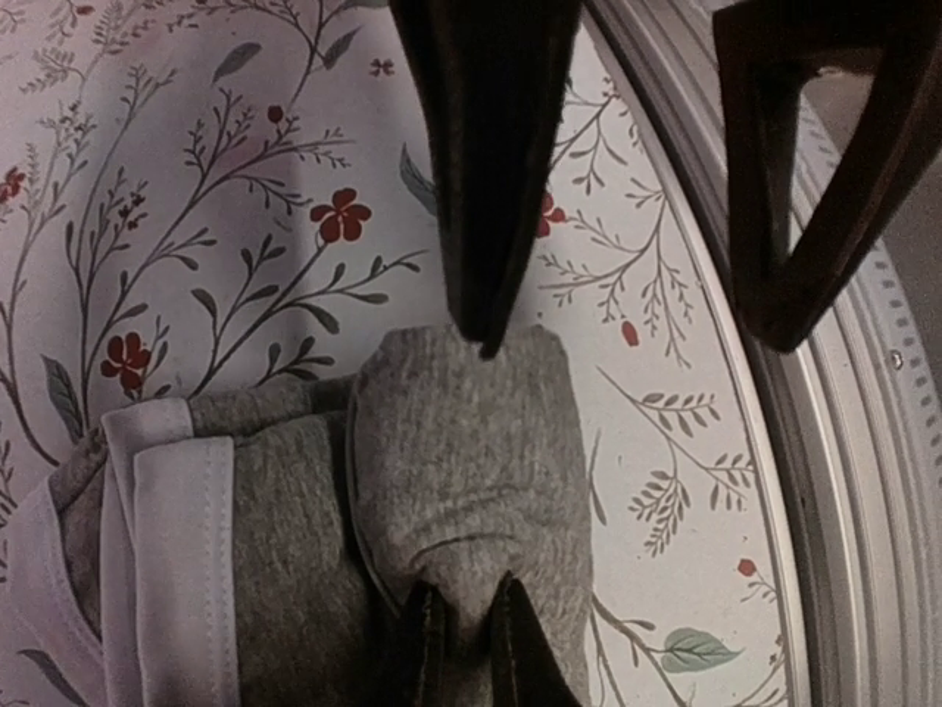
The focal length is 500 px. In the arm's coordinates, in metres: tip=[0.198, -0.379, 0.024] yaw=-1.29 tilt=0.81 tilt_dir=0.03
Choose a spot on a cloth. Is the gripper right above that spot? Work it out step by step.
Cloth: pixel (468, 485)
Spot straight below the gripper: (468, 600)
Error right in the image ≈ -0.003 m
Error up in the image ≈ 0.024 m
Image right, in the arm's axes = (cos(yaw), sin(yaw)) = (cos(-1.29), sin(-1.29)) = (0.277, -0.961)
Image up, in the arm's axes = (-sin(yaw), cos(yaw)) = (0.961, 0.277)
Move = error right * image right + error up * image up = -0.003 * (0.277, -0.961) + 0.024 * (0.961, 0.277) = (0.022, 0.010) m
Goal = tip + move = (0.198, -0.379) + (0.022, 0.010) = (0.220, -0.369) m
Distance to move = sqrt(0.022^2 + 0.010^2) = 0.024 m
Lined up (within 0.02 m)? 0.024 >= 0.02, so no
